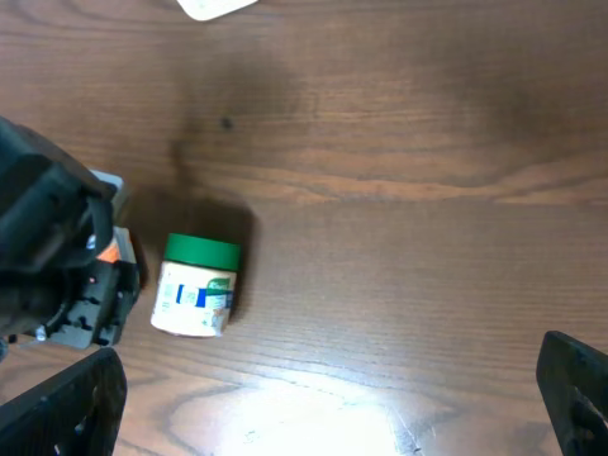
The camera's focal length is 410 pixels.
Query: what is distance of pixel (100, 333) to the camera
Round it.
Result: About 0.31 metres
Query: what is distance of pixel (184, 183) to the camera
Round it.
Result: About 0.44 metres
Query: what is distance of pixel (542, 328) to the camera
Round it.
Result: About 0.33 metres
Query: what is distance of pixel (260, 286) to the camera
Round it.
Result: About 0.40 metres
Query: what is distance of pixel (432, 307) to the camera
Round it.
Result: About 0.36 metres
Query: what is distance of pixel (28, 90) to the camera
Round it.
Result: About 0.51 metres
